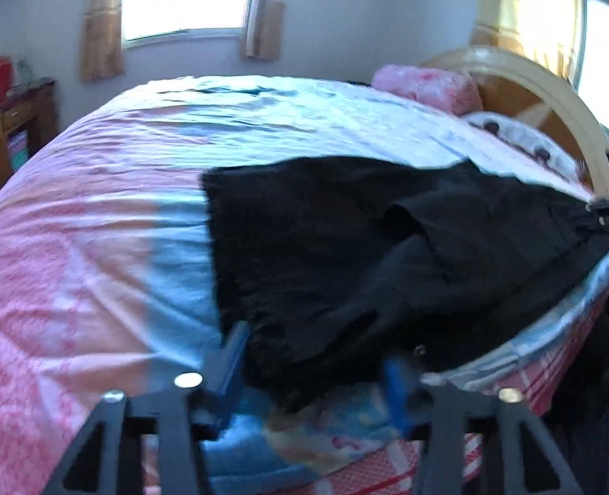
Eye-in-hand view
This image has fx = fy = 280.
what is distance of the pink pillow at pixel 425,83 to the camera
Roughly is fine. 120 cm.
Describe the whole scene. A bedroom is seen from behind a gripper with blue-tipped jaws, which faces a black piece of clothing spread on a bed. The bed has a pink, blue and white sheet, with a pink pillow and a white one with dark spots near a curved wooden headboard. Bright windows with tan curtains and a piece of wooden furniture are in the background.
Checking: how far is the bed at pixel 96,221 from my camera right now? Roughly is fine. 17 cm.
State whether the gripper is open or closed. The gripper is open.
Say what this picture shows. A dark garment lies on a bed with a colorful sheet, with the two jaws of a gripper in front of it.
